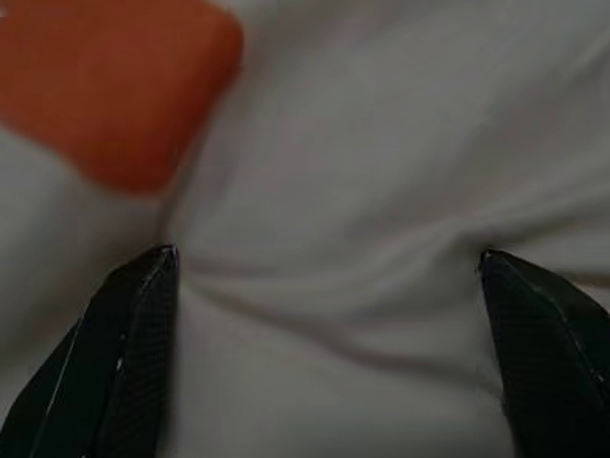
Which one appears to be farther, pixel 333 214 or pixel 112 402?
pixel 333 214

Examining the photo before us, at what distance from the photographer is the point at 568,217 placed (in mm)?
116

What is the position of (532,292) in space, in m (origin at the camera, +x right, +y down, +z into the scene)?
(0.033, 0.009, 0.093)

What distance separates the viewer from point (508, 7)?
0.142 metres

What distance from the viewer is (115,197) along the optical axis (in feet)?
0.326

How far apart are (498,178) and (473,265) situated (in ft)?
0.062

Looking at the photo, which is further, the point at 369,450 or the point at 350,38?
the point at 350,38

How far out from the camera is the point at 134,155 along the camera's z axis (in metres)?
0.104

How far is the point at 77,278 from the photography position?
0.097 meters

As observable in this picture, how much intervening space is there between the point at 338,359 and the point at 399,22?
77 mm

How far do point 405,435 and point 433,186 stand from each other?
0.044 meters

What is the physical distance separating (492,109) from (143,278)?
0.245 feet

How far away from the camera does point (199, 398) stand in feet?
0.319

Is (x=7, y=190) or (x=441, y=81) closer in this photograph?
(x=7, y=190)

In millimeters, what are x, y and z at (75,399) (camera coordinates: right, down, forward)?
(-26, 19, 72)

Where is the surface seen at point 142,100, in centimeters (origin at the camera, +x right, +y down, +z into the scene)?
(-2.9, -2.3, 10.8)

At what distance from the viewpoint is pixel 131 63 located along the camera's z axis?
110 millimetres

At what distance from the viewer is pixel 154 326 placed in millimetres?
92

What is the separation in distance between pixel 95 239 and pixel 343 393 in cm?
4.5

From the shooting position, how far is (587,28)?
140mm

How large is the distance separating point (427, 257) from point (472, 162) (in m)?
0.023
